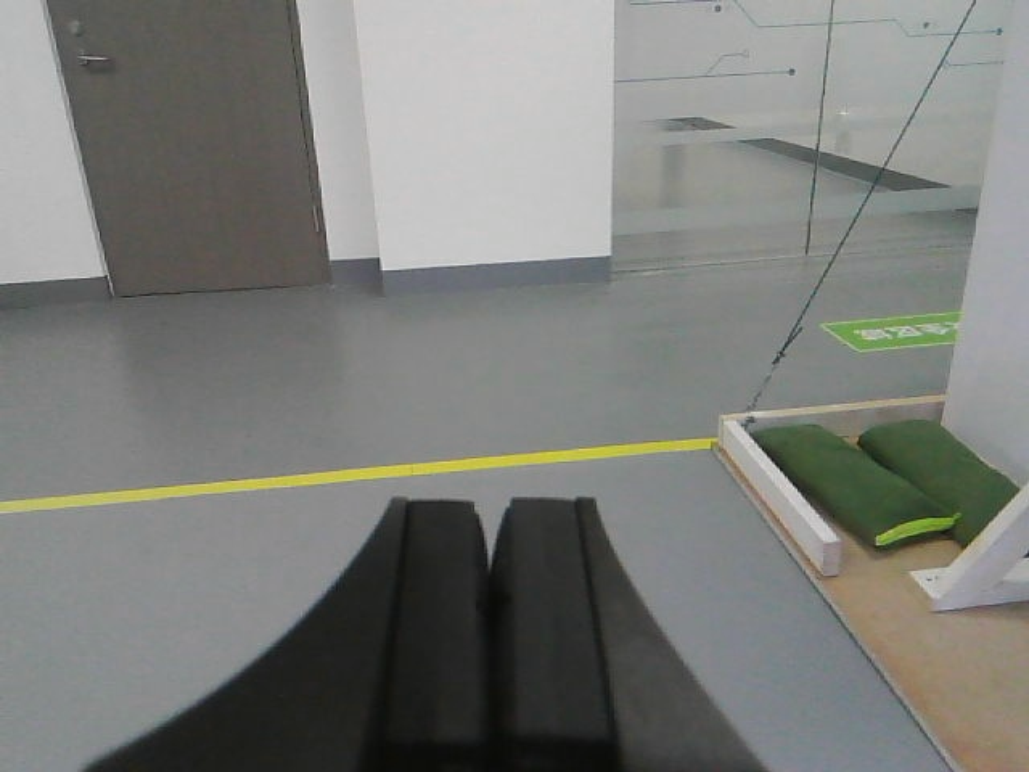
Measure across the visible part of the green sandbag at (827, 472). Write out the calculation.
Actual size ≈ 40.3 cm
Edges: (764, 430), (920, 535)
Size in the image = √((920 - 764)² + (535 - 430)²) = 188 px
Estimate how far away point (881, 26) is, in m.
3.128
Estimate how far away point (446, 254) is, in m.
3.156
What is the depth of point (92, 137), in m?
3.094
